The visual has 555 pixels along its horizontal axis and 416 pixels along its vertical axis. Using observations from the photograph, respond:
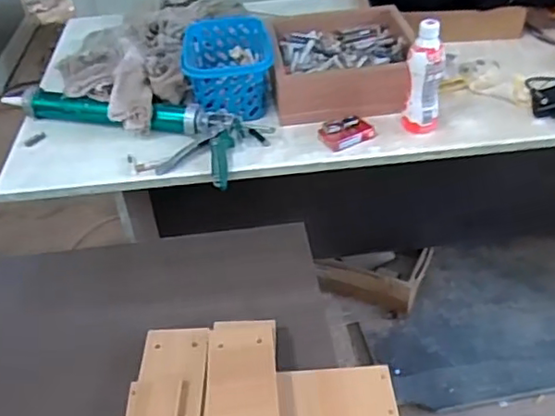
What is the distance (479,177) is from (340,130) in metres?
0.96

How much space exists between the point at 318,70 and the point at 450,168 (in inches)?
35.58

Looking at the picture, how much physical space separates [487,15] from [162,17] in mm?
745

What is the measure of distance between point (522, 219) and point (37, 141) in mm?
1425

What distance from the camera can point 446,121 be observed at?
1.17 m

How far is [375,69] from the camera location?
1153 millimetres

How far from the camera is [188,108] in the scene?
3.686 feet

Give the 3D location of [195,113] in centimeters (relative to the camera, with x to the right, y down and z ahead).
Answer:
(-15.1, -17.5, 112.1)

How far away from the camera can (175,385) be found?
0.88m

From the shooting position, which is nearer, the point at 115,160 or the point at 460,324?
the point at 115,160

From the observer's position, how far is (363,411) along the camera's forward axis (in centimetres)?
85.2

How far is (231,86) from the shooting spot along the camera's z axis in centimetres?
115.7

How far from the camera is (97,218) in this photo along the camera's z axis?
2092 millimetres

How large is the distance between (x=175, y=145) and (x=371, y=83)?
1.273 ft

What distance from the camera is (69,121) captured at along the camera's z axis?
1192 mm

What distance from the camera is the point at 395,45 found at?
123.2 centimetres

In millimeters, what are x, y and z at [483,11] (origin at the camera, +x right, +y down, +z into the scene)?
(458, -437, 1353)

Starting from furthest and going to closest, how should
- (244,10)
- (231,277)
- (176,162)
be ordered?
1. (244,10)
2. (231,277)
3. (176,162)

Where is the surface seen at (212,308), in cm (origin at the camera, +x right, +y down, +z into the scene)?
(-12.6, 19.4, 116.8)

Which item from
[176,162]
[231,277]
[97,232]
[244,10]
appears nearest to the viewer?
[176,162]

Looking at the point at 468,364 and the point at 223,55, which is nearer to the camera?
the point at 223,55

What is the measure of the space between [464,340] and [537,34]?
2.642 ft

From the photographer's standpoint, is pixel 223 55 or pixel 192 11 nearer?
pixel 223 55
